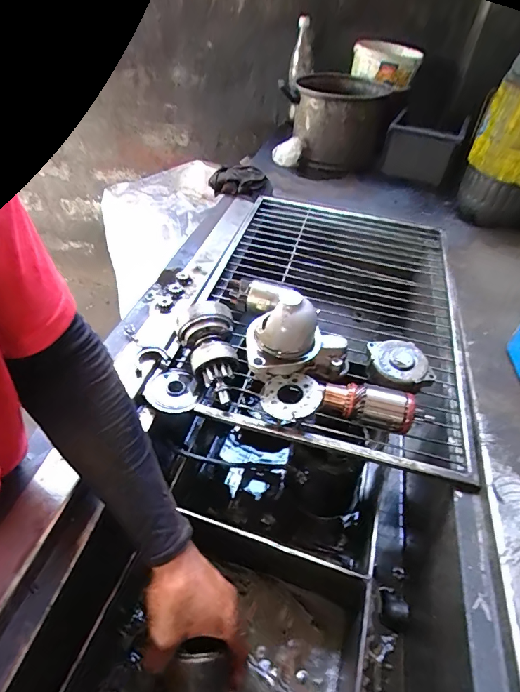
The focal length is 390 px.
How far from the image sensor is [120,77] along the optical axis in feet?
5.009

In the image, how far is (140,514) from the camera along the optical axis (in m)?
0.381

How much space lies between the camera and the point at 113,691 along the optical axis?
17.48 inches

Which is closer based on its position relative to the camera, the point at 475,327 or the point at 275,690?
the point at 275,690

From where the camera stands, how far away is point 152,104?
1567 millimetres

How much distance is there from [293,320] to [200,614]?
32.9 cm

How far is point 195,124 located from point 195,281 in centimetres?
117.8

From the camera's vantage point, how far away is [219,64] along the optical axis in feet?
4.592

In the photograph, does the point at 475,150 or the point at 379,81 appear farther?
the point at 379,81

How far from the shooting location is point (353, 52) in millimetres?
1157

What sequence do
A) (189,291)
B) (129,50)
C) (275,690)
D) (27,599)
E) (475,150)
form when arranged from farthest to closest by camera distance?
(129,50) > (475,150) > (189,291) > (275,690) > (27,599)

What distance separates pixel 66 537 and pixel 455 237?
88.9 cm

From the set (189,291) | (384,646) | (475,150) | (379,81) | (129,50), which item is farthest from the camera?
(129,50)

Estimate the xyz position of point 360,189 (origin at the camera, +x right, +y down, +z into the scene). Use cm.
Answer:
(25.8, -40.5, 101.4)

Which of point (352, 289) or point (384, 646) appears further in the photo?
point (352, 289)

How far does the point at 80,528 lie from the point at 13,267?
0.914 ft

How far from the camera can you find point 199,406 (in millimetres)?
520

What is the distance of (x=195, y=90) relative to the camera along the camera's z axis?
148.8cm

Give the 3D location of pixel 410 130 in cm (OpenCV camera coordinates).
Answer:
(36.3, -52.0, 94.8)

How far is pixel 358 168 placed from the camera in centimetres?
101.6

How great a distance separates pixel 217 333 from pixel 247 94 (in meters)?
1.263

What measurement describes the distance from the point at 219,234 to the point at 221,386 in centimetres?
42.8

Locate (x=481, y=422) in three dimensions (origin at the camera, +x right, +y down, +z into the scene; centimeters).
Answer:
(29.1, 10.0, 51.9)
